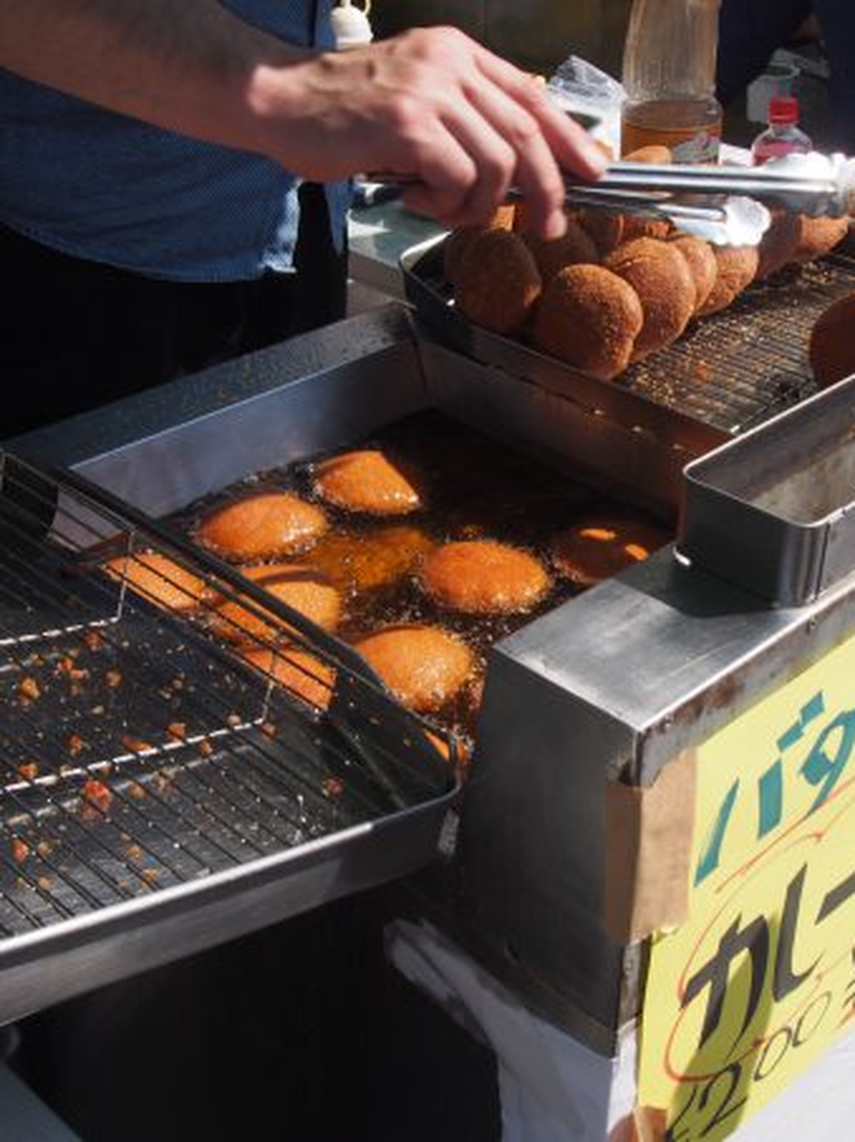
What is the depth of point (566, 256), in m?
2.193
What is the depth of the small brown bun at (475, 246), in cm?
217.4
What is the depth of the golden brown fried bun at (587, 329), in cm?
203.5
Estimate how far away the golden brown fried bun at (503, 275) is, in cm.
208.0
